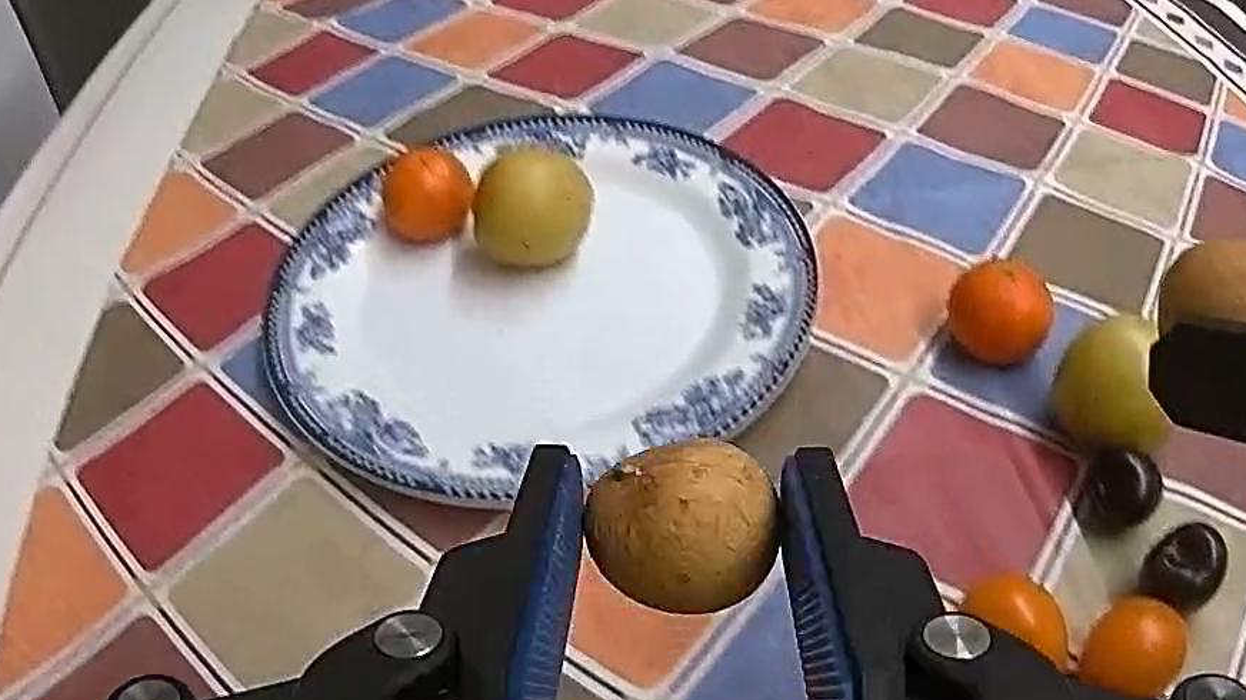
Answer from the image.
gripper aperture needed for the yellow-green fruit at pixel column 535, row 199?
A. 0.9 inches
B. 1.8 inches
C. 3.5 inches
B. 1.8 inches
